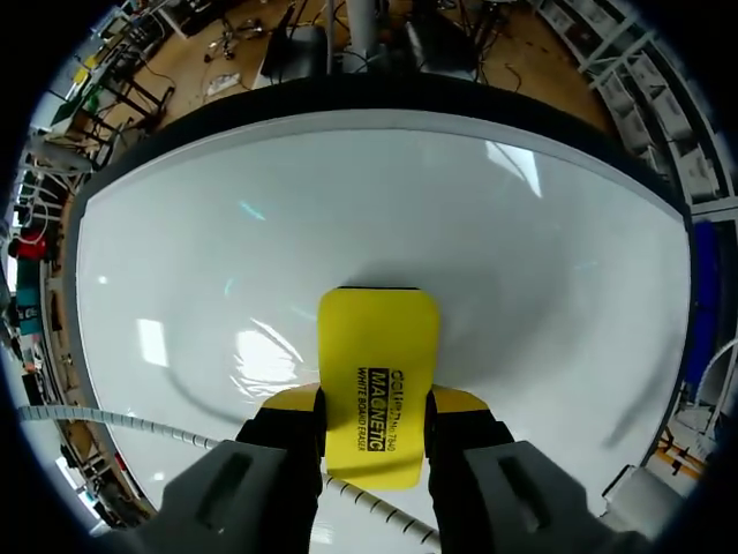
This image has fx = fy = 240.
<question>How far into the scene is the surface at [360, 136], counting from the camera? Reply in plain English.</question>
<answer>The range from the camera to the surface at [360, 136] is 12.0 centimeters.</answer>
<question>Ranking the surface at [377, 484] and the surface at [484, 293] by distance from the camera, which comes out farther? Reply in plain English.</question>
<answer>Measured from the camera, the farther of the surface at [377, 484] and the surface at [484, 293] is the surface at [484, 293].</answer>
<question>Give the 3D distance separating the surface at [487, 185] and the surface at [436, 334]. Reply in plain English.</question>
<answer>The straight-line distance between the surface at [487, 185] and the surface at [436, 334] is 9.0 centimeters.</answer>
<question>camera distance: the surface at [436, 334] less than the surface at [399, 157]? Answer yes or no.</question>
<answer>yes</answer>
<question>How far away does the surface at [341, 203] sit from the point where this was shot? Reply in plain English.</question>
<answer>The distance between the lens and the surface at [341, 203] is 12.1 centimeters.</answer>
